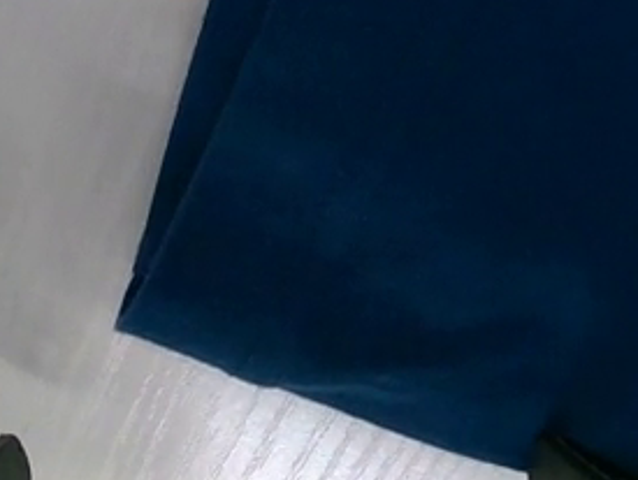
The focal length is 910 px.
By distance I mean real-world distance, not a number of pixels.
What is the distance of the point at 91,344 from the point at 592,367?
8.1 centimetres

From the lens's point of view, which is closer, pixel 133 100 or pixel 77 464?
pixel 133 100

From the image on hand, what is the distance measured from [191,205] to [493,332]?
0.049 m

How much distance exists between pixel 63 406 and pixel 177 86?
0.064 m

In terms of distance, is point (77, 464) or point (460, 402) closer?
point (460, 402)

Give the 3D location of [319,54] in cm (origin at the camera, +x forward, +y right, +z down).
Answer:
(12.4, 0.0, -2.4)

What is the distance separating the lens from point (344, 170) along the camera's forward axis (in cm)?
12.9

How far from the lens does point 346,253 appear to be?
13.4 cm

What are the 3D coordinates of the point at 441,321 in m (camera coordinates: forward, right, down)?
(0.136, 0.018, 0.012)

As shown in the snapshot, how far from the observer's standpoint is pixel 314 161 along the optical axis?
5.10 inches

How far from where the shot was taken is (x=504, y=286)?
132 mm

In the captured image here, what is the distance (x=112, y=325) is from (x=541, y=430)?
0.234 feet

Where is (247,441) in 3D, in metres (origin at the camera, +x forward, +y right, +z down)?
(0.154, -0.012, 0.035)

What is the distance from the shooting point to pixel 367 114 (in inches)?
4.94

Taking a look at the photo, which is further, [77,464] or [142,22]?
[77,464]

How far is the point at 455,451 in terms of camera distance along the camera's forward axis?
0.479ft

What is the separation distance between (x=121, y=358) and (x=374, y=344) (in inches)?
1.73

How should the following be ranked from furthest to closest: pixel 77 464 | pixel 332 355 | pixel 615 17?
pixel 77 464
pixel 332 355
pixel 615 17

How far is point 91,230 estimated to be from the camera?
0.470ft

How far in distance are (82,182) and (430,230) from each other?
53 mm

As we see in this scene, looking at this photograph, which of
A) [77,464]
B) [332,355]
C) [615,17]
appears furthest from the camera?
[77,464]

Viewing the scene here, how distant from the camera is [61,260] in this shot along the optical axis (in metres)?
0.147

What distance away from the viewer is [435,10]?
4.67 inches
